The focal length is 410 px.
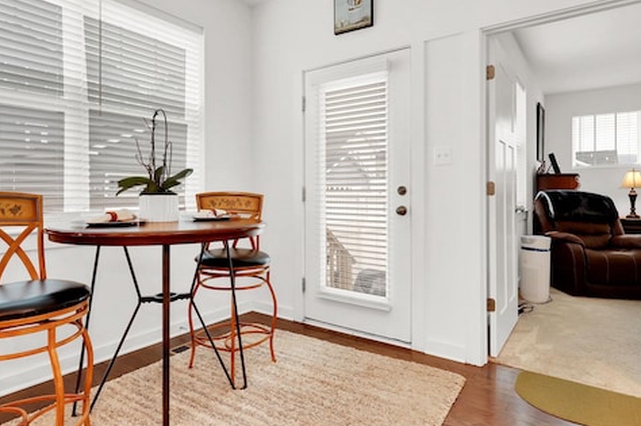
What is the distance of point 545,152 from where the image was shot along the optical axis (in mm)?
6626

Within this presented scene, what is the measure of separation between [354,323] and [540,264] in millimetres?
1978

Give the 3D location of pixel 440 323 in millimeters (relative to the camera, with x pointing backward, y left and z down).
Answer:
(-2700, -756, 699)

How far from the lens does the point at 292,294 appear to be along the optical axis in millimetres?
3382

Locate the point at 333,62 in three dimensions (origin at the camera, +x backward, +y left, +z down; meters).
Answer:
(-3.03, -0.09, -1.14)

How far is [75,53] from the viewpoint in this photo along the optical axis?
235 cm

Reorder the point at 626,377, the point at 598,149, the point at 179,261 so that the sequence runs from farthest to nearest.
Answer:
the point at 598,149 > the point at 179,261 > the point at 626,377

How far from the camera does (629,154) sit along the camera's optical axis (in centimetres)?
618

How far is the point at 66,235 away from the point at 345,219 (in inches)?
77.9

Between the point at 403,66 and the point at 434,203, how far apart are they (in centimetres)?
94

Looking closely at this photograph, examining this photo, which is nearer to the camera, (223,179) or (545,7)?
(545,7)

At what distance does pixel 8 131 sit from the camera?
209 centimetres

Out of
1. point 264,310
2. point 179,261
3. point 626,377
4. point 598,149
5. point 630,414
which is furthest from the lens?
point 598,149

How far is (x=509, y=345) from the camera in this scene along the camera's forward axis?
114 inches

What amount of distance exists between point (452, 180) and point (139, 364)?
87.4 inches

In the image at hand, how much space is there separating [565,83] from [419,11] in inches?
172

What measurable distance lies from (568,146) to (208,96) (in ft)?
19.1

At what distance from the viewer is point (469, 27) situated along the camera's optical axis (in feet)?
8.03

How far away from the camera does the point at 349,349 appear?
9.03ft

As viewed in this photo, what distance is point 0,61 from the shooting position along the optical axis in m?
2.03

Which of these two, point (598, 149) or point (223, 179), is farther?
point (598, 149)

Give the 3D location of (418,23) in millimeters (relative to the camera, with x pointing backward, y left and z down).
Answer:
(-2633, -635, -1240)

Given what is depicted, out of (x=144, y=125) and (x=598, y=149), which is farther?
(x=598, y=149)
